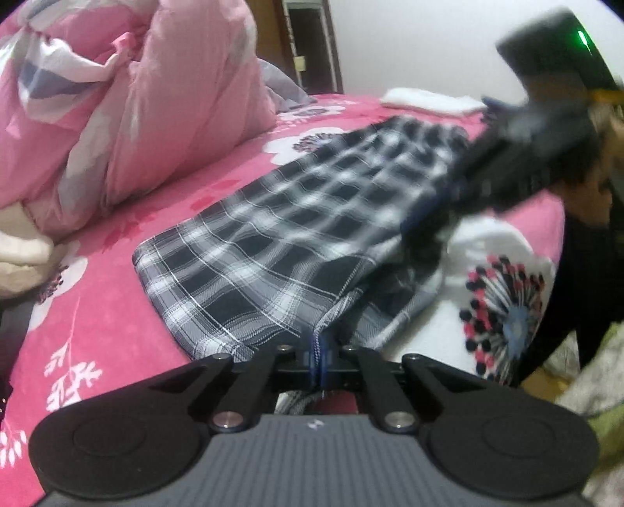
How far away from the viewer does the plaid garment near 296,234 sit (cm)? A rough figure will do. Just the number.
27

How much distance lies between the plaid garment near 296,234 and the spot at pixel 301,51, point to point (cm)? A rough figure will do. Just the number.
358

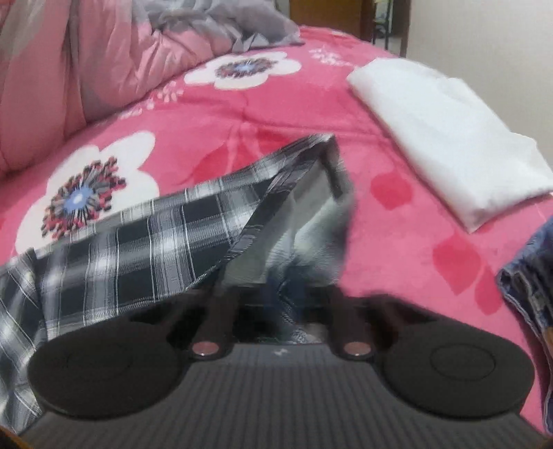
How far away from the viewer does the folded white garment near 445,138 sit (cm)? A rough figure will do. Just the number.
21

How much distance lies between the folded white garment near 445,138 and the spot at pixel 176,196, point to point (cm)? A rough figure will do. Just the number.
27

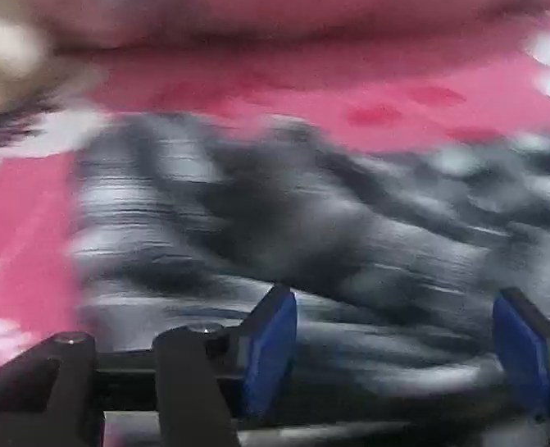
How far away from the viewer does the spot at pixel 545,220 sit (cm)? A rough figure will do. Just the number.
29

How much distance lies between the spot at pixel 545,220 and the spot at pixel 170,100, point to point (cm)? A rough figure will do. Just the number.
32

